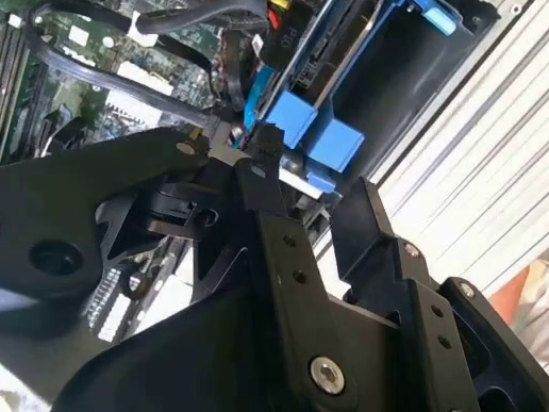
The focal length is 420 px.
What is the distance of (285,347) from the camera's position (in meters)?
0.066

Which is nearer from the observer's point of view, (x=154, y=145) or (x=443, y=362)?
(x=443, y=362)

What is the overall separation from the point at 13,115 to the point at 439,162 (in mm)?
384

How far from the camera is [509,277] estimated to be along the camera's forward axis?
1.585ft

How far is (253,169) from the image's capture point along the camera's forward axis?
119 millimetres

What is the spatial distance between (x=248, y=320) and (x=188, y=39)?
1.008ft

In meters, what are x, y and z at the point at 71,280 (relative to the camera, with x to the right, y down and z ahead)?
(-0.030, 0.011, 0.064)

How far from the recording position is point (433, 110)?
0.205 m

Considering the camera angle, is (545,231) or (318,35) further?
(545,231)

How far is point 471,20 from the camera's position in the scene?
0.633 ft

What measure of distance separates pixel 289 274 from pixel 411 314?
0.030 metres

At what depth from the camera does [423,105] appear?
0.704 feet

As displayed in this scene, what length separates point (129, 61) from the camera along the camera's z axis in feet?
1.136

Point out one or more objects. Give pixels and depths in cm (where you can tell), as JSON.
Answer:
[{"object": "disk", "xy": [315, 53], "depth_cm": 20.9}, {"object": "blue wire", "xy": [261, 80]}]

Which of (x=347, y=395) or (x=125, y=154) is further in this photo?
(x=125, y=154)

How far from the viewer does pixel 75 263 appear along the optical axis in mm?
68

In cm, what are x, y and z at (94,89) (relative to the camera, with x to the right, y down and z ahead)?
(-15.3, -9.9, 36.1)

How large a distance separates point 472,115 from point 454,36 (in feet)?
0.602
